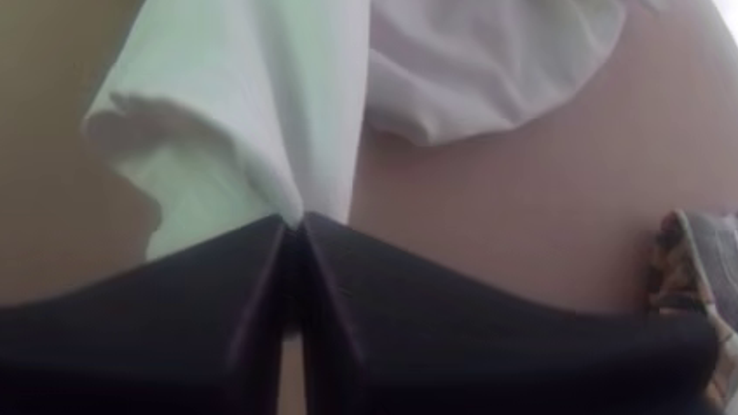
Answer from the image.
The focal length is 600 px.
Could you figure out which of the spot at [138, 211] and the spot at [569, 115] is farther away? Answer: The spot at [569, 115].
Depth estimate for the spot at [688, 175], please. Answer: 0.439 m.
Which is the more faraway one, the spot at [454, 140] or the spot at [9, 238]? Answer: The spot at [454, 140].
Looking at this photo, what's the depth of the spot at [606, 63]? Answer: 0.421 m.
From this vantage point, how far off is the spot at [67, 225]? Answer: 0.280 m.
